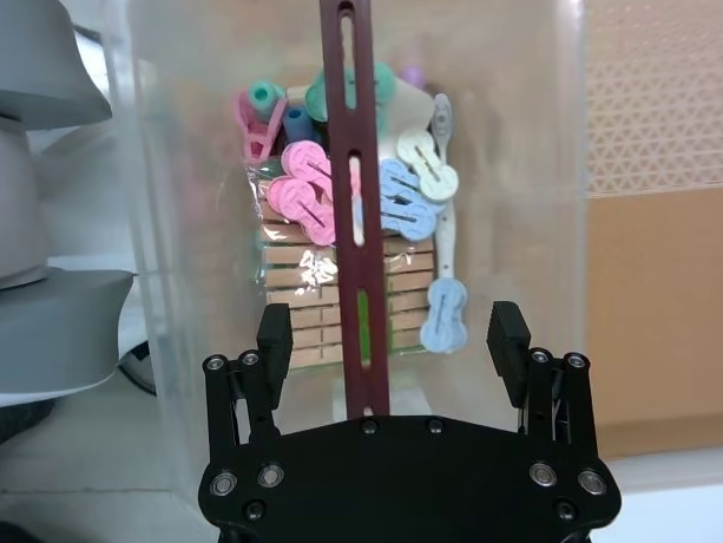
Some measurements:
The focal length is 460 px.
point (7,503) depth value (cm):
94.1
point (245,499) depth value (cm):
10.4
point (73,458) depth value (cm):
92.4
